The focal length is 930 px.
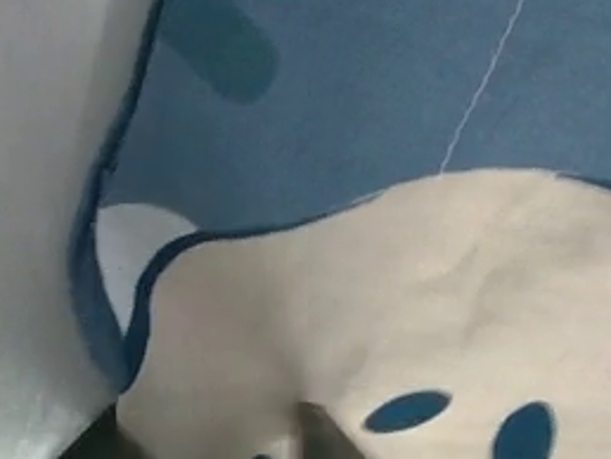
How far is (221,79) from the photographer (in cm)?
11.2

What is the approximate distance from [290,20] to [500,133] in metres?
0.038

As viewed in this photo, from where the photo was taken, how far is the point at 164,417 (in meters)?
0.132

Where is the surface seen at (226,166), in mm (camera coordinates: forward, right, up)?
(119, -10, 8)

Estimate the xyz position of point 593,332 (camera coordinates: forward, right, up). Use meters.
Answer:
(0.161, 0.048, -0.018)

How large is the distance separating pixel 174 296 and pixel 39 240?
0.020 metres

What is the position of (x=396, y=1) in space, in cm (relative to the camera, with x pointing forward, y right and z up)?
(11.6, 1.1, 2.7)

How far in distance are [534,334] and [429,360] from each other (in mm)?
19

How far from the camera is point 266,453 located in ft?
0.465

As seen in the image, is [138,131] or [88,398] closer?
[138,131]

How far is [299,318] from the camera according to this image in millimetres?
136

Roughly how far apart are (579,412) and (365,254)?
63 mm

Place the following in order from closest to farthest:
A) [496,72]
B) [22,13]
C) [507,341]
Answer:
[22,13] < [496,72] < [507,341]

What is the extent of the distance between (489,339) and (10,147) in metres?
0.082

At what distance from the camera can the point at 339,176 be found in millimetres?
126

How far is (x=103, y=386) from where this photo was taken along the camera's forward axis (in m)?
0.134

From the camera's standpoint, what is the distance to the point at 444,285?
143 mm

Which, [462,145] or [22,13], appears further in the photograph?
[462,145]

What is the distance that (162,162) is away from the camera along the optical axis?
117 mm

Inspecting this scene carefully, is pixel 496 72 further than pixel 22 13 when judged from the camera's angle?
Yes

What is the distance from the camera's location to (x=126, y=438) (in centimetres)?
12.7

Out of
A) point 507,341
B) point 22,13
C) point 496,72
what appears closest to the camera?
point 22,13

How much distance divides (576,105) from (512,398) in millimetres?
55
